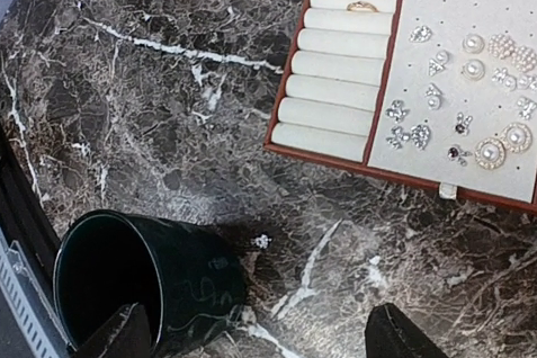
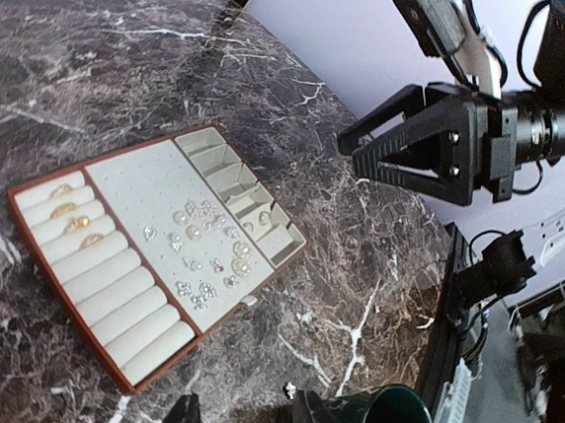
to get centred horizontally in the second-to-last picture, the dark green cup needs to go right.
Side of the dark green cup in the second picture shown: right.
